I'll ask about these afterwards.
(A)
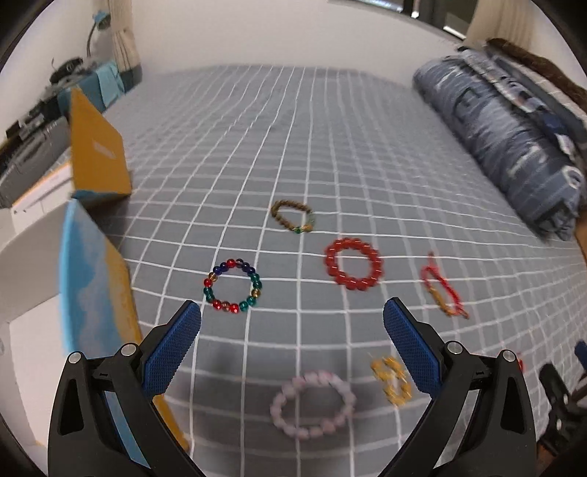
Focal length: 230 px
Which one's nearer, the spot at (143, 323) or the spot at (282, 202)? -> The spot at (143, 323).
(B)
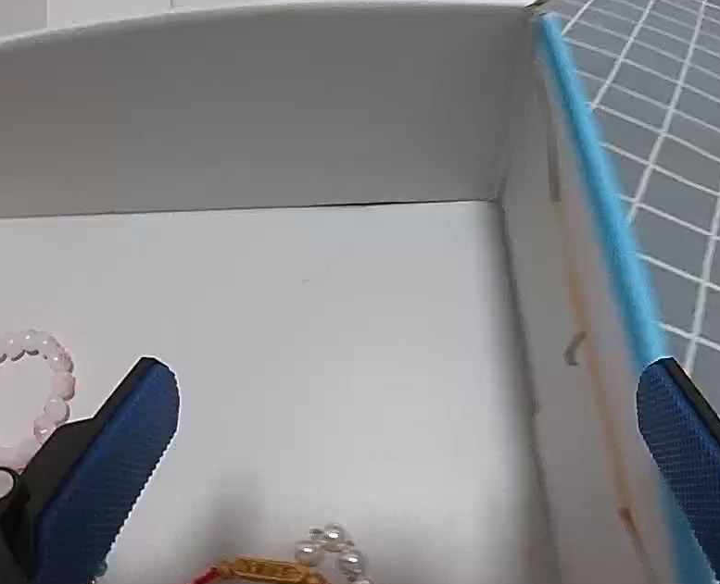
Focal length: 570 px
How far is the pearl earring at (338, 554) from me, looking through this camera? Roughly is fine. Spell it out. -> Twenty-one centimetres.
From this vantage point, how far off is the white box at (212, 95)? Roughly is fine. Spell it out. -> Twenty-two centimetres.
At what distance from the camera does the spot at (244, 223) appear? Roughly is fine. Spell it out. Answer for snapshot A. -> Twenty-nine centimetres.
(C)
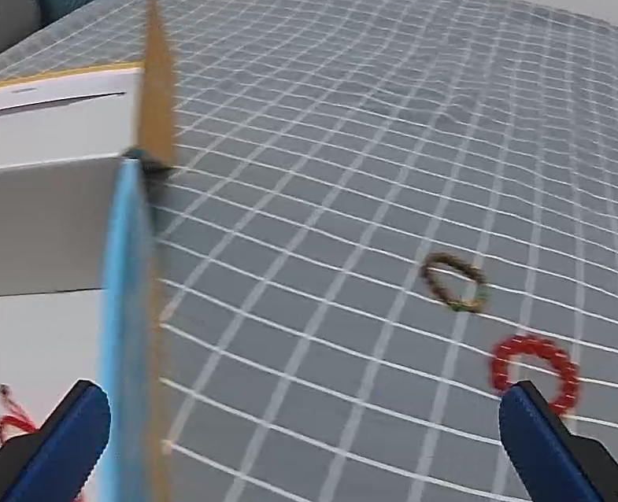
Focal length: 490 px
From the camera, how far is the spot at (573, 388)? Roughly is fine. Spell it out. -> Thirty centimetres.
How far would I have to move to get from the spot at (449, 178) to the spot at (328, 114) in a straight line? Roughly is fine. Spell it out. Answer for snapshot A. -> Thirty-eight centimetres.
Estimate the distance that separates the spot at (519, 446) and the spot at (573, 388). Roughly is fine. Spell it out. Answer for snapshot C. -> Twenty-six centimetres.
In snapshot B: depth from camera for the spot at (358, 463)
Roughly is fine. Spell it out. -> Twenty-two centimetres.
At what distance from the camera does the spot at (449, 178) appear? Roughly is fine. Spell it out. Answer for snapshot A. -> Forty-three centimetres.
